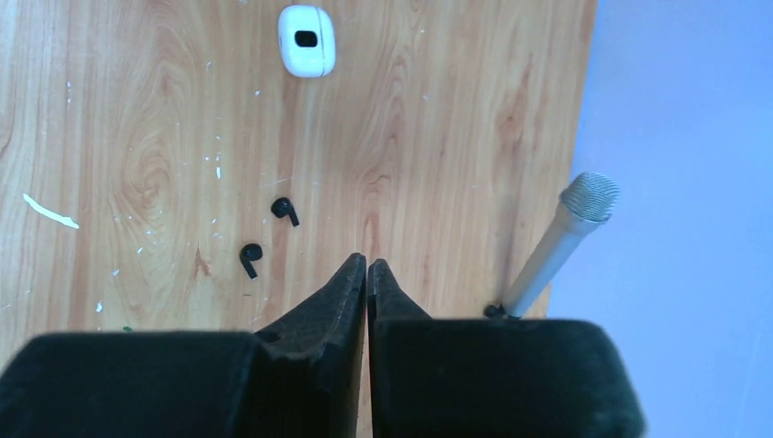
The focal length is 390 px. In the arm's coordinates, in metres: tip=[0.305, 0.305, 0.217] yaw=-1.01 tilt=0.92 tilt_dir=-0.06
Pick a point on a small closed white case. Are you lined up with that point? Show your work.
Small closed white case: at (308, 41)
Going straight down, the gripper lands at: (224, 205)
Error right in the image ≈ 0.066 m
Error up in the image ≈ 0.127 m
Image right, in the arm's axes = (cos(yaw), sin(yaw)) = (cos(-1.01), sin(-1.01)) = (0.532, -0.847)
Image up, in the arm's axes = (-sin(yaw), cos(yaw)) = (0.847, 0.532)
Move = error right × image right + error up × image up = 0.066 × (0.532, -0.847) + 0.127 × (0.847, 0.532) = (0.143, 0.012) m
New position = tip + move = (0.305, 0.305) + (0.143, 0.012) = (0.448, 0.317) m
Length of the move = √(0.143² + 0.012²) = 0.144 m
Lined up (within 0.02 m)? 0.144 ≥ 0.02, so no
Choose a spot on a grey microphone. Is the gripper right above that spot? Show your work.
Grey microphone: at (588, 196)
Going straight down, the gripper lands at: (224, 205)
Error right in the image ≈ 0.282 m
Error up in the image ≈ -0.002 m
Image right, in the arm's axes = (cos(yaw), sin(yaw)) = (cos(-1.01), sin(-1.01)) = (0.532, -0.847)
Image up, in the arm's axes = (-sin(yaw), cos(yaw)) = (0.847, 0.532)
Move = error right × image right + error up × image up = 0.282 × (0.532, -0.847) + (-0.002) × (0.847, 0.532) = (0.148, -0.240) m
New position = tip + move = (0.305, 0.305) + (0.148, -0.240) = (0.453, 0.065) m
Length of the move = √(0.148² + (-0.240)²) = 0.282 m
Lined up (within 0.02 m)? 0.282 ≥ 0.02, so no
